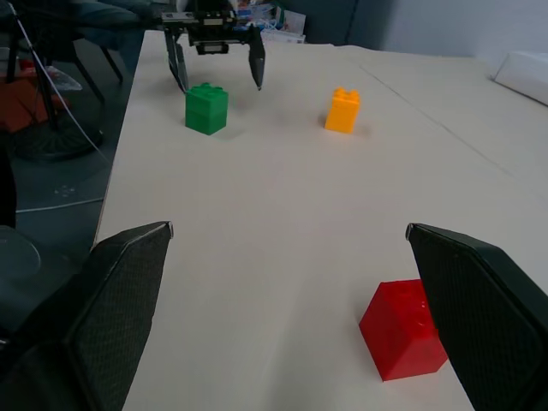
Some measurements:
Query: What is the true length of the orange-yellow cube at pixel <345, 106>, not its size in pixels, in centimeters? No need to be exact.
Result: about 5 cm
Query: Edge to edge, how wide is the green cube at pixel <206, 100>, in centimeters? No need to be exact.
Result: about 4 cm
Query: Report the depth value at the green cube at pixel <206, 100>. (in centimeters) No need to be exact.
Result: about 32 cm
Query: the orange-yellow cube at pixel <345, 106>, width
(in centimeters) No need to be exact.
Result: about 3 cm
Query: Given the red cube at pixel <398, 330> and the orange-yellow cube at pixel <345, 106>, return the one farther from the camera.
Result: the orange-yellow cube
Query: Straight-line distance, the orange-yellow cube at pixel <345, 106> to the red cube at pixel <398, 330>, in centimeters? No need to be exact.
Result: about 27 cm
